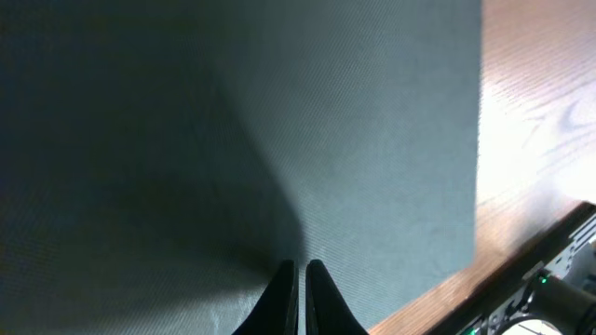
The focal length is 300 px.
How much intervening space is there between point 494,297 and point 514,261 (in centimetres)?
7.0

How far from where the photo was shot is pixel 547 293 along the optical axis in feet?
1.292

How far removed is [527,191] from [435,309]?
19.1 cm

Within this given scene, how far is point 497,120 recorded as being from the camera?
0.300 meters

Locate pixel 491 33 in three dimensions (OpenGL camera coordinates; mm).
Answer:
(163, 115, -255)

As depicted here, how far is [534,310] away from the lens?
0.410 metres

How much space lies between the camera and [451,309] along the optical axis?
0.372 meters

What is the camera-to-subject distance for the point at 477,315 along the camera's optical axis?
15.22 inches

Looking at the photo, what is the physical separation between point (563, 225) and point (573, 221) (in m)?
0.029

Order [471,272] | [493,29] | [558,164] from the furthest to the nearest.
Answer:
[558,164]
[471,272]
[493,29]

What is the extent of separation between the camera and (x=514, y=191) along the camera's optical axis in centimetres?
36.3

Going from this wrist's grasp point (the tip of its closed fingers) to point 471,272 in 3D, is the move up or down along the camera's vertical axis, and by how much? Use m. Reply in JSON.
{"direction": "down", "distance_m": 0.096}

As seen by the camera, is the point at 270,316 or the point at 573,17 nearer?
the point at 270,316

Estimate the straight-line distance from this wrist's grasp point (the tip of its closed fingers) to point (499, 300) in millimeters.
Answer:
420

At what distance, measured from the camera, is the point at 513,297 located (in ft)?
1.301

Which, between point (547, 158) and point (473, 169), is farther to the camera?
point (547, 158)

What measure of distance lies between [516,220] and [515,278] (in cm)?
8.7

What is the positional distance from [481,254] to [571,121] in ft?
0.670

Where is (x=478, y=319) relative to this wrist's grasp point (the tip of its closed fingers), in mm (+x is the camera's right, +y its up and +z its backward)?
(233, -165, -295)

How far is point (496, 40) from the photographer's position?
261 mm

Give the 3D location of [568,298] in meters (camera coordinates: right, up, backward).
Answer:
(0.338, -0.165, -0.378)

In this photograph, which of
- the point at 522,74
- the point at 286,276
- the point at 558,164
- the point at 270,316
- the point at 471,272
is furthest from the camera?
the point at 558,164

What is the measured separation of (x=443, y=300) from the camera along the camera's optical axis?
352mm

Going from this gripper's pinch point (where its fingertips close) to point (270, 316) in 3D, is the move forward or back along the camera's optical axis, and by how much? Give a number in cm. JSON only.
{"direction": "back", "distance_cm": 3.5}

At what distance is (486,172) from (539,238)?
0.231 m

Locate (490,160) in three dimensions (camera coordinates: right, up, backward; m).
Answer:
(0.200, 0.008, -0.316)

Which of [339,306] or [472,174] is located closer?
[339,306]
